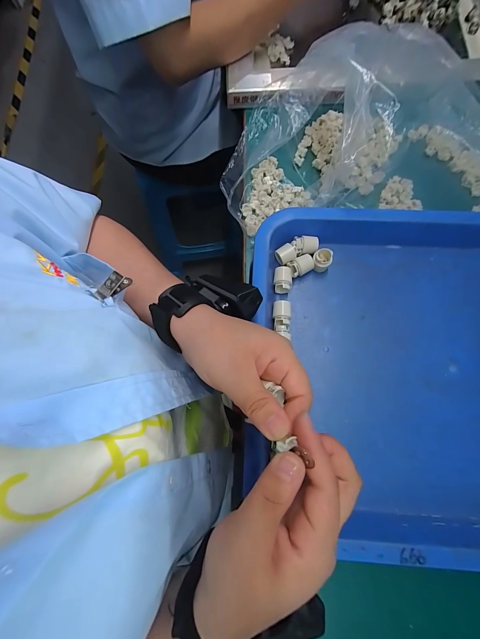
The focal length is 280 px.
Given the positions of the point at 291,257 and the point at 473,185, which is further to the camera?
the point at 473,185

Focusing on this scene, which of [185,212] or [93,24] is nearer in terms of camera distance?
[93,24]

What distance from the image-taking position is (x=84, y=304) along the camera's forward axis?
7.42 inches

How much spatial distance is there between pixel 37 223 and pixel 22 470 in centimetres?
17.4

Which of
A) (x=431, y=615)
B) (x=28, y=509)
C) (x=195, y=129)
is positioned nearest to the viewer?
(x=28, y=509)

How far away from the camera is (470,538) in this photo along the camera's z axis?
0.814 ft

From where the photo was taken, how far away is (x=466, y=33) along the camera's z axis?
0.43 metres

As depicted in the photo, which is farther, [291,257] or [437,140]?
[437,140]

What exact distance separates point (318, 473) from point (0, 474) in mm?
169

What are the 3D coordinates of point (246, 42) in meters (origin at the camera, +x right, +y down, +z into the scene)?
(0.008, -0.372, 0.373)

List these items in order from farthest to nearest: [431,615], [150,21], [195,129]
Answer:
[195,129] > [150,21] > [431,615]

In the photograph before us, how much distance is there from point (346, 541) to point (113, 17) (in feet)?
1.88

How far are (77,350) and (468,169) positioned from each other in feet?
1.62

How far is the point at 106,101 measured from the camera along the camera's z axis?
20.60 inches

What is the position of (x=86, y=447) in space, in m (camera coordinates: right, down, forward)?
(-0.091, 0.076, 0.165)

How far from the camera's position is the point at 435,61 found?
37.2 cm

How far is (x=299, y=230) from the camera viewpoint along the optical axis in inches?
12.88

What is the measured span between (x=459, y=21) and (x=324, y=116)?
287 mm

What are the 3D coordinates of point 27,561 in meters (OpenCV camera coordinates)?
(-0.092, 0.104, 0.120)

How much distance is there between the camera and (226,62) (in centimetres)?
38.8

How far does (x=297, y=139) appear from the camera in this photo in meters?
0.36

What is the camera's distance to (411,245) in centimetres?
34.2

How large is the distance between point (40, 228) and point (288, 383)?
0.22 metres
